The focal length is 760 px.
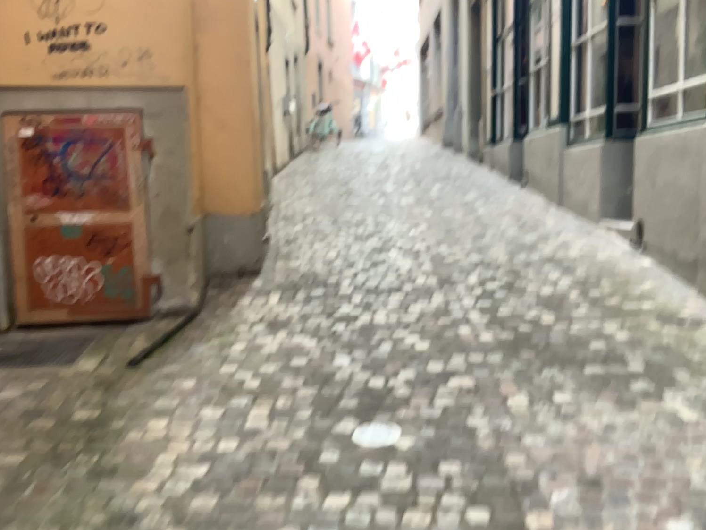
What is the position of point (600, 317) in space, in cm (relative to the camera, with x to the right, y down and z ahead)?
(148, 31, 448)

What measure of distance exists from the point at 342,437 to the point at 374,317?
1.61 meters

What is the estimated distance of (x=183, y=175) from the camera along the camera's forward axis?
486 cm

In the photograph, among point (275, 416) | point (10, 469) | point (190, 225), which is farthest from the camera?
point (190, 225)

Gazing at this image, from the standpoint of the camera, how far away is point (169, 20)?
4.74m

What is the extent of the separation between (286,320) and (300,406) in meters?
1.28

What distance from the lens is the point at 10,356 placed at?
409 centimetres

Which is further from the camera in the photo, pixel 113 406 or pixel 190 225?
pixel 190 225

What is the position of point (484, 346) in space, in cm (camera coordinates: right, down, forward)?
(71, 44, 410)

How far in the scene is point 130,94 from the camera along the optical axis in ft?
15.7

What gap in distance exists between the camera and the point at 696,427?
306cm

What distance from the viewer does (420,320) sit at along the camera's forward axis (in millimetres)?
4523

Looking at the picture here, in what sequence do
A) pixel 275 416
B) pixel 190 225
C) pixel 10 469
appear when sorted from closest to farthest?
1. pixel 10 469
2. pixel 275 416
3. pixel 190 225

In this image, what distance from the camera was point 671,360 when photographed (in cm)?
379

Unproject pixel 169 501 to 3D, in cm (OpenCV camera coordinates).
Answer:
(-61, 79, 256)

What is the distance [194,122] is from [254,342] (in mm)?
1541

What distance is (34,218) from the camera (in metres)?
4.76

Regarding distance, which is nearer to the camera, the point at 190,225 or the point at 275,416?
the point at 275,416

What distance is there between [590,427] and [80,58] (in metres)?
3.61

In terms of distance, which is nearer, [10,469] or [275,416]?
[10,469]

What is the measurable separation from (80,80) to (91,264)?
1120 millimetres

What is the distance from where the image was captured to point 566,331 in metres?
4.27

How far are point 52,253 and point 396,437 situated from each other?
279 centimetres
